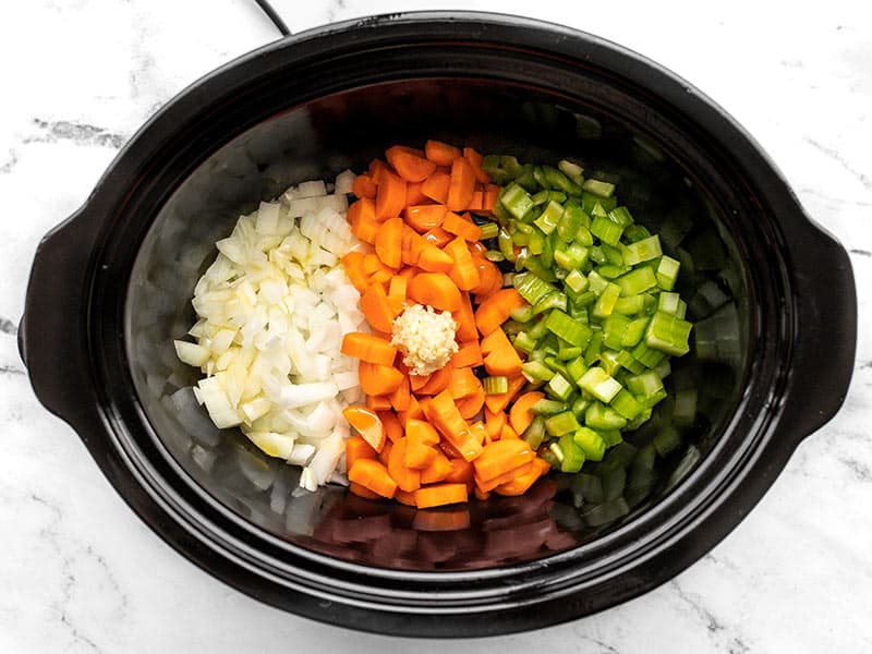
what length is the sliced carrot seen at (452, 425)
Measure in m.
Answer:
0.038m
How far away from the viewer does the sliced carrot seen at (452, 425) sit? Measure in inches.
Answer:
27.7in
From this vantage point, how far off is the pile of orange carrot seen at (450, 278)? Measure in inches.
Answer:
27.9in
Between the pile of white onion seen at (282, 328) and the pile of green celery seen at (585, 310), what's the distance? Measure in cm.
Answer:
15.9cm
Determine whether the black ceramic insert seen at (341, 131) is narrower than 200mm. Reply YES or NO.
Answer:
NO
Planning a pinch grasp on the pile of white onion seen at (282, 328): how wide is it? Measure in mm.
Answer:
101mm
